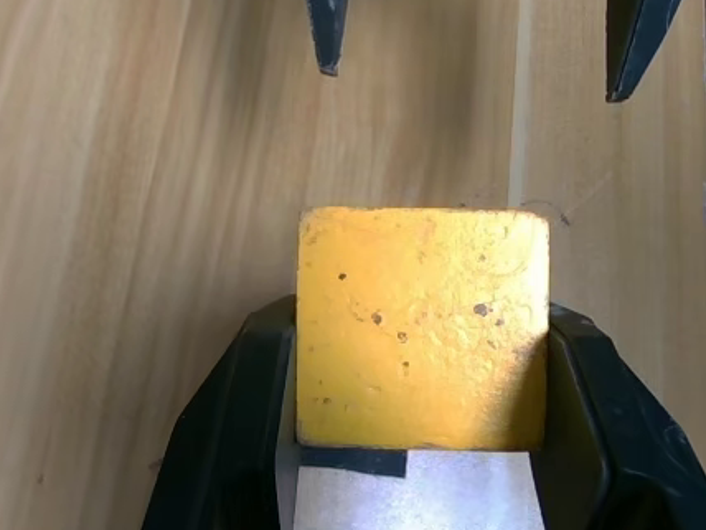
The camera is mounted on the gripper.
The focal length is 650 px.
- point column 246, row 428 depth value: 8.3 cm
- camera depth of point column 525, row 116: 27.8 cm
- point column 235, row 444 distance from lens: 8.1 cm
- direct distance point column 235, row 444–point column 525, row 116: 23.2 cm
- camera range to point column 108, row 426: 22.3 cm
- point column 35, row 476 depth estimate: 21.6 cm
